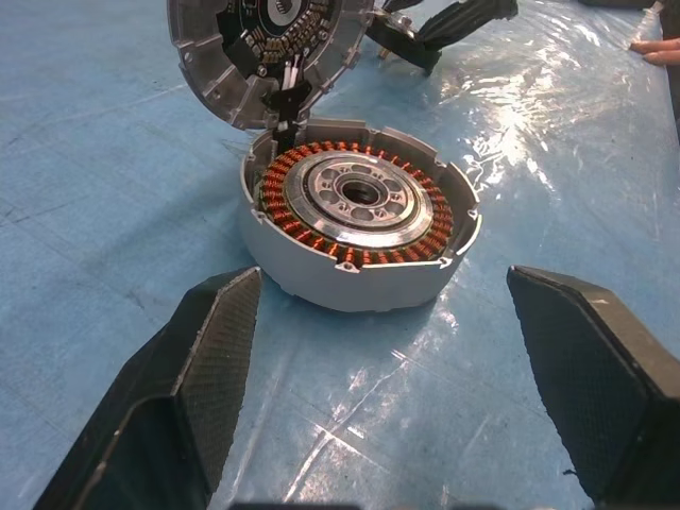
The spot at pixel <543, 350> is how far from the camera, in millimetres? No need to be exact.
In camera coordinates, the spot at pixel <543, 350> has a depth of 86mm.
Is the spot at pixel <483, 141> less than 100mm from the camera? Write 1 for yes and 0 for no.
0
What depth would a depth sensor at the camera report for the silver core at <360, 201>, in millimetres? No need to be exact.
The depth at the silver core at <360, 201> is 169mm.
